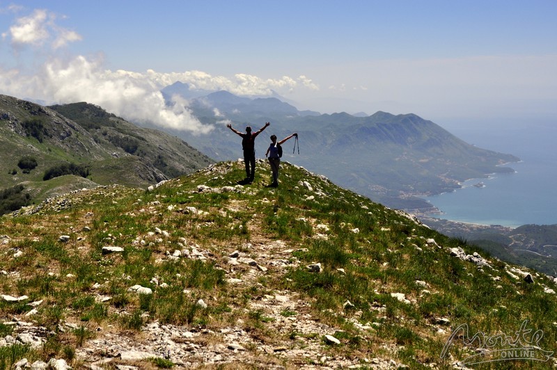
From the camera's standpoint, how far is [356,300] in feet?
37.1

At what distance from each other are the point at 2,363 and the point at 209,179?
25612mm

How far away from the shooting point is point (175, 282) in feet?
35.7

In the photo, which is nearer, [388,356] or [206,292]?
[388,356]

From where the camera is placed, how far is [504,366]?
8.59 meters

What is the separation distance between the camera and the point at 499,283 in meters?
15.9

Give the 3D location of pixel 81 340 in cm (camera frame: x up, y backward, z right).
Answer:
(-329, -728, -418)

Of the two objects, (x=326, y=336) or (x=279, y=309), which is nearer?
(x=326, y=336)

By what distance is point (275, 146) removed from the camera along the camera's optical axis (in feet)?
83.0

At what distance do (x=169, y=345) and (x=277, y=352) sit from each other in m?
2.44

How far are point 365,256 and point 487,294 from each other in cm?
492

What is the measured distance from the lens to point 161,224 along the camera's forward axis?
53.0ft

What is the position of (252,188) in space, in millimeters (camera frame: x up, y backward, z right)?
(-271, -24312, -1845)

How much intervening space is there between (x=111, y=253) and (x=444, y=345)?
11.2m

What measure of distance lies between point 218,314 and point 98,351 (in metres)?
3.12

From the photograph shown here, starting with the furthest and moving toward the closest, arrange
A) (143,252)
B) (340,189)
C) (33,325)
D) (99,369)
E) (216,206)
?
(340,189)
(216,206)
(143,252)
(33,325)
(99,369)

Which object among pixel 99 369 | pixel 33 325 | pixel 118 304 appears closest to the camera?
pixel 99 369

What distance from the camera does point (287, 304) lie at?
10727 mm

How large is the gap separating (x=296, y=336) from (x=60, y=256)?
8.78m

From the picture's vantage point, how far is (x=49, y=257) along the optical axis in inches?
464

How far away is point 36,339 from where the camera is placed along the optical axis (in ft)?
23.3

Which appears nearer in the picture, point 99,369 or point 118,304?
point 99,369

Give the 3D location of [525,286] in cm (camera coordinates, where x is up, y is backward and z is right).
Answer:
(-487, -1653, 1186)
